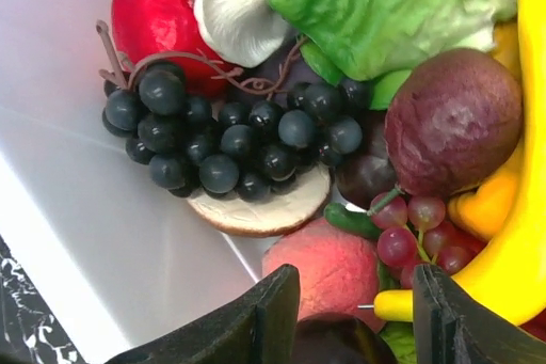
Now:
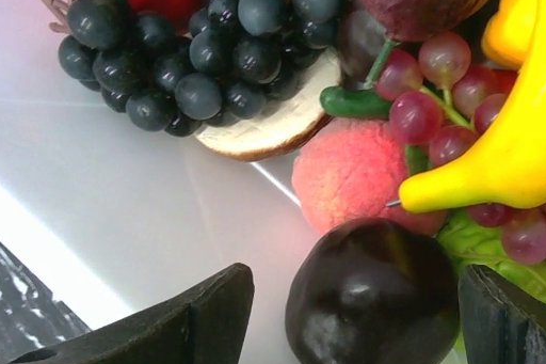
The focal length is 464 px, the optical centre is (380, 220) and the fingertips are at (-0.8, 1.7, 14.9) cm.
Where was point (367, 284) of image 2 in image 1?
out of view
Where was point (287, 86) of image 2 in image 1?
[287, 186]
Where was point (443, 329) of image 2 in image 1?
out of view
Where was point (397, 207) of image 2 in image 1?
[367, 310]
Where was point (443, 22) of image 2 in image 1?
[444, 193]
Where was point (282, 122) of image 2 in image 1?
[274, 212]
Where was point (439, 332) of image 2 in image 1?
out of view
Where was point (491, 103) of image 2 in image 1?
[453, 252]
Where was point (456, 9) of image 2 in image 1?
[455, 189]
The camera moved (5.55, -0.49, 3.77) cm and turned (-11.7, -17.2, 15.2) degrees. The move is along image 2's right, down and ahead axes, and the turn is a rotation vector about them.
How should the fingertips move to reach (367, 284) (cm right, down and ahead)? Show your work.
Match in image 1: out of view, so can't triangulate
Estimated depth ≈ 14.7 cm
Right of the camera = (x − centre x) × depth / focal length = (367 − 380) × 14.7 / 464 = -0.4 cm
Down from the camera = (y − centre y) × depth / focal length = (284 − 220) × 14.7 / 464 = 2.0 cm
Offset = (right, down, depth) − fingertips = (-0.4, 2.0, 14.7) − (-0.8, 1.7, 14.9) = (0.4, 0.3, -0.2) cm
Is that point where the fingertips would close? yes
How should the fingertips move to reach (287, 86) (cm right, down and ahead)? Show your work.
Match in image 1: (287, 186)
Lens distortion: small
With the camera's turn undone = (287, 186) rotated by (11.7, 17.2, -15.2) degrees = (407, 98)
Disparity in x = 407 − 287 = 120 px
Pixels from centre = 407 − 380 = 27 px
Depth = (focal length × move right − pixels from centre × move ahead) / disparity = (464 × 5.55 − 27 × 3.77) / 120 = (2575.2 − 101.79) / 120 = 2473.41 / 120 = 20.6 cm
Right of the camera = (x − centre x) × depth / focal length = (287 − 380) × 20.6 / 464 = -4.1 cm
Down from the camera = (y − centre y) × depth / focal length = (86 − 220) × 20.6 / 464 = -5.9 cm
Offset = (right, down, depth) − fingertips = (-4.1, -5.9, 20.6) − (-0.8, 1.7, 14.9) = (-3.3, -7.6, 5.7) cm
Is that point where the fingertips would close? no
